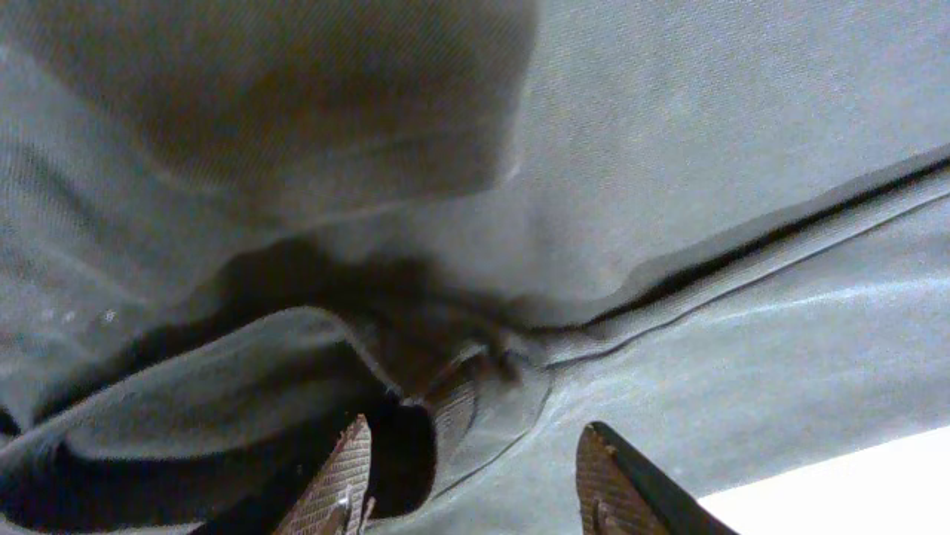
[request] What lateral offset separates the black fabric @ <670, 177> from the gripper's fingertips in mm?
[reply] right by 59
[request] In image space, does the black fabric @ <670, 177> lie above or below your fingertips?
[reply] above
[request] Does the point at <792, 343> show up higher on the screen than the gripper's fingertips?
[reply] yes
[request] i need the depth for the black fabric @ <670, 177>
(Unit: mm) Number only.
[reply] 145
